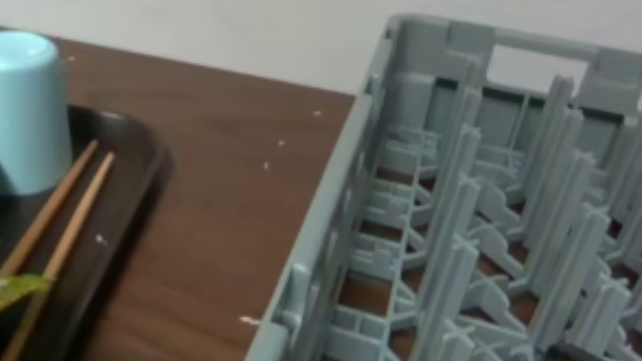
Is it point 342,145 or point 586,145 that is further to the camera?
point 586,145

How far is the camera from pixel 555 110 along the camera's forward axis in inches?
19.65

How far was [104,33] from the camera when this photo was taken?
0.634 meters

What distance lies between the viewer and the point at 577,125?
433mm

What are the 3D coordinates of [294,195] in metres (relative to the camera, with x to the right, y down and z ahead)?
(-0.019, 0.010, 0.473)

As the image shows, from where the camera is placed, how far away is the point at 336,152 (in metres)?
0.321

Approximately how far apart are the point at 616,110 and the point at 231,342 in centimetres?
31.4

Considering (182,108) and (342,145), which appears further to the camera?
(182,108)

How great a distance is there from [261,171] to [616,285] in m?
0.256

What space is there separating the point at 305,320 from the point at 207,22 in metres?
0.417

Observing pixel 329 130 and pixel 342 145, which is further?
pixel 329 130

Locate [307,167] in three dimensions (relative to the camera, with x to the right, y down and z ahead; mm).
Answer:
(-11, -10, 508)

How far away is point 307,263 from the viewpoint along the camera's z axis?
0.247 meters

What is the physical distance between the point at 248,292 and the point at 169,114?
207mm

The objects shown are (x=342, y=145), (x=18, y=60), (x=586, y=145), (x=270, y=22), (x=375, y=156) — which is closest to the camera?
(x=342, y=145)

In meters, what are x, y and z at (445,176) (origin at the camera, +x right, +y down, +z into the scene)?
(0.069, -0.003, 0.434)

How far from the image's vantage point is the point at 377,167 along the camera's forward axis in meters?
0.504

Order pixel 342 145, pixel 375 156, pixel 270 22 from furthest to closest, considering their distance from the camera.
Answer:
pixel 270 22 → pixel 375 156 → pixel 342 145

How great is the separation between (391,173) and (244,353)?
197 millimetres

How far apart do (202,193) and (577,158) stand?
0.698 feet

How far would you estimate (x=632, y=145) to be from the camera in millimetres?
508

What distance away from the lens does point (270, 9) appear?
23.80 inches

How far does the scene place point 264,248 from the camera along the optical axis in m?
0.418
